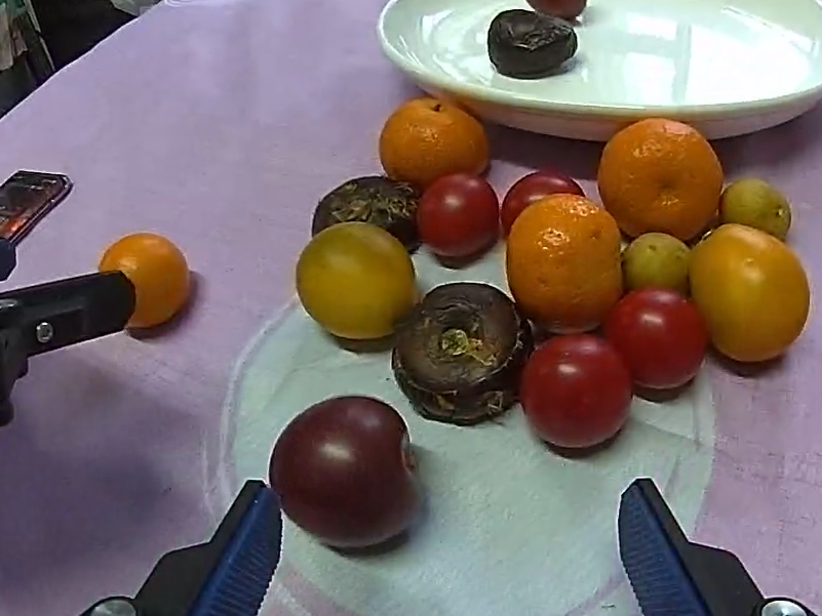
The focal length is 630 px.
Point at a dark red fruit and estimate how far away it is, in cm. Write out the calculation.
Pixel: (343, 465)
Opposite edges: (327, 399), (356, 546)
Span in pixels = √((356 − 327)² + (546 − 399)²) = 150 px
Actual span ≈ 3.7 cm
Distance from the camera = focal length × actual span / span in pixels = 630 × 3.7 / 150 = 15.5 cm
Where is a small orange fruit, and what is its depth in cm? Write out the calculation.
Pixel: (564, 276)
Opposite edges: (507, 268), (620, 259)
Span in pixels = √((620 − 507)² + (268 − 259)²) = 113 px
Actual span ≈ 3.3 cm
Distance from the camera = focal length × actual span / span in pixels = 630 × 3.3 / 113 = 18.4 cm
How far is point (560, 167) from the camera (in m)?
0.257
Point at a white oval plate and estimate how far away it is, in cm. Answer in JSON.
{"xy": [713, 44], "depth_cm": 31.0}
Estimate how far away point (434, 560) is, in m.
0.158
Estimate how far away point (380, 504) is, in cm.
14.6
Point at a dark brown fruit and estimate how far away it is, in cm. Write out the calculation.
Pixel: (462, 345)
Opposite edges: (450, 421), (474, 283)
Span in pixels = √((474 − 450)² + (421 − 283)²) = 140 px
Actual span ≈ 4.2 cm
Distance from the camera = focal length × actual span / span in pixels = 630 × 4.2 / 140 = 18.9 cm
